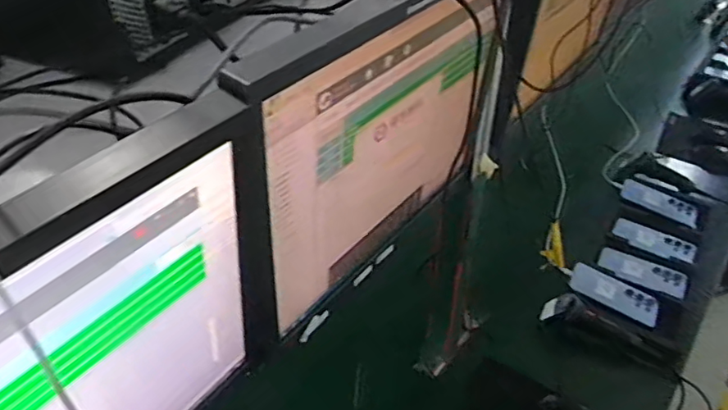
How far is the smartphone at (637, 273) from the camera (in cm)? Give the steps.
Opposite edges: (598, 257), (686, 288)
Real size across the view ~ 18.0 cm
Size in the image = sqrt((686 - 598)**2 + (288 - 257)**2) = 93 px
Focal length ~ 560 px
Depth = focal length * real size / size in the image = 560 * 18.0 / 93 = 108.4 cm
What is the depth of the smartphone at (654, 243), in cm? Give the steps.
Opposite edges: (612, 227), (695, 257)
Real size across the view ~ 17.9 cm
Size in the image = sqrt((695 - 612)**2 + (257 - 227)**2) = 88 px
Depth = focal length * real size / size in the image = 560 * 17.9 / 88 = 113.9 cm
